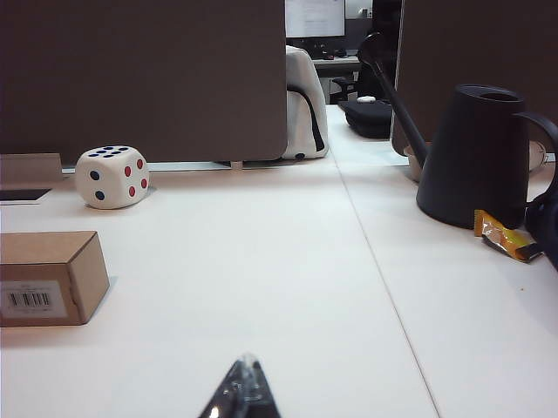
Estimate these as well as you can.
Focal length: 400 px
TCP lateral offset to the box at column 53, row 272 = left by 19.7 centimetres
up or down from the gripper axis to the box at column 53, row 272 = down
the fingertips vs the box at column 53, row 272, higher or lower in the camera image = lower
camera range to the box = 34.9 centimetres
